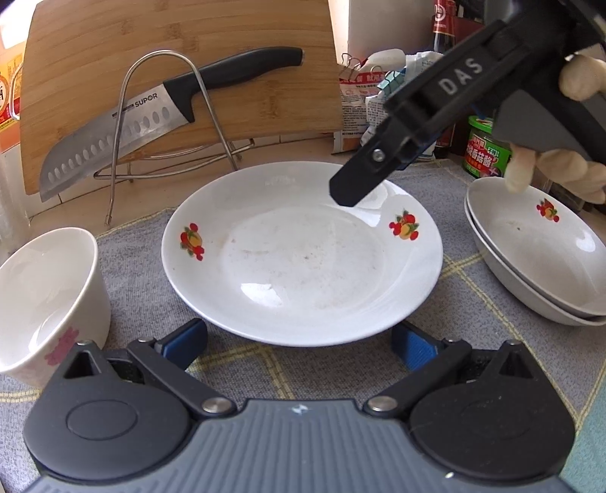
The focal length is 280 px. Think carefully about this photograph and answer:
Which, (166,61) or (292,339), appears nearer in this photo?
(292,339)

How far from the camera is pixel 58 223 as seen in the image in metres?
0.236

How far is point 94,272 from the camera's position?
4.45 inches

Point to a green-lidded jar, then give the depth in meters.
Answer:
(484, 148), 0.286 meters

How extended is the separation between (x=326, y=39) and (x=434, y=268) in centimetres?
25.2

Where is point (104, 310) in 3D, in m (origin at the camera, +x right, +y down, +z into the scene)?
(-0.110, 0.031, 0.129)

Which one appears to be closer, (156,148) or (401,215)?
(401,215)

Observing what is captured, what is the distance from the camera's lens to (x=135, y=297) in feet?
0.540

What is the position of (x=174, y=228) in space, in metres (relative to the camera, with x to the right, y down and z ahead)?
(-0.083, -0.017, 0.174)

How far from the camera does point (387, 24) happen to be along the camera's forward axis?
30.8cm

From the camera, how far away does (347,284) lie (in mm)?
172

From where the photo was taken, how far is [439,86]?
7.0 centimetres

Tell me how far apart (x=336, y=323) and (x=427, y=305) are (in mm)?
66

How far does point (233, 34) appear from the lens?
0.206 m

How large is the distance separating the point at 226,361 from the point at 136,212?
0.615 ft

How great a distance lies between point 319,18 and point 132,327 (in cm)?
32.7

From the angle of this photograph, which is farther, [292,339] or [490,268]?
[490,268]

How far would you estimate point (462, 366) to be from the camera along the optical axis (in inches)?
3.05
